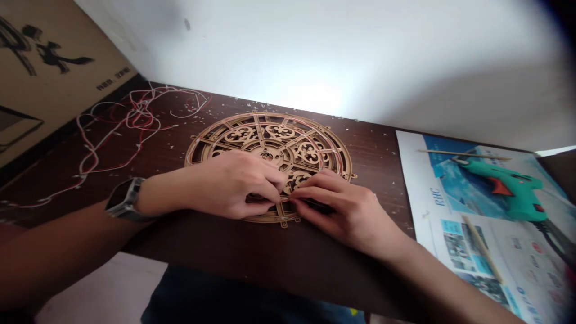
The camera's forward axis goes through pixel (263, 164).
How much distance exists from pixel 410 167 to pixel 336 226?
0.236 meters

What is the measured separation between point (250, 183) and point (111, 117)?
34.3 centimetres

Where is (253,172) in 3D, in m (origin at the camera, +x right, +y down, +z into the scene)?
(-0.009, 0.010, 0.134)

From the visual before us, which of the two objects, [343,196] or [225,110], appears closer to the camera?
[343,196]

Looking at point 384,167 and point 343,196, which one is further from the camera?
point 384,167

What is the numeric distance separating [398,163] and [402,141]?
0.073 m

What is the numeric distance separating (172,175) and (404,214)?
339 millimetres

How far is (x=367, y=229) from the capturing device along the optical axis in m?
0.141

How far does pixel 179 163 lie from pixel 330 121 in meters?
0.321

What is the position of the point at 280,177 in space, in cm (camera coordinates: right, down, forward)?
(2.1, 2.1, 17.5)

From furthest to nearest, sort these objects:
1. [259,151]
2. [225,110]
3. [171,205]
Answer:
[225,110]
[259,151]
[171,205]

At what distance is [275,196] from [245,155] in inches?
2.84

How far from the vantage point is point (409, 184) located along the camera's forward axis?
254mm

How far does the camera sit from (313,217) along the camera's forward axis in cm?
17.6

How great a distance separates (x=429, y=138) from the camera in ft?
1.023

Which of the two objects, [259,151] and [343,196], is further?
[259,151]

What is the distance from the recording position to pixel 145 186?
5.94 inches

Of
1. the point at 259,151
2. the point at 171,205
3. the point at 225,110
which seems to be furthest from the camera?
the point at 225,110

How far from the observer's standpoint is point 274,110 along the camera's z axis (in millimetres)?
320

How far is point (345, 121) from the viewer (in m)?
0.316

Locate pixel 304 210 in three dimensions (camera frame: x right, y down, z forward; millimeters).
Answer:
(53, 77, 183)

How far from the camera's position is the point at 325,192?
0.536 ft

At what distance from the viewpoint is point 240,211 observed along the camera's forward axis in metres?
0.157
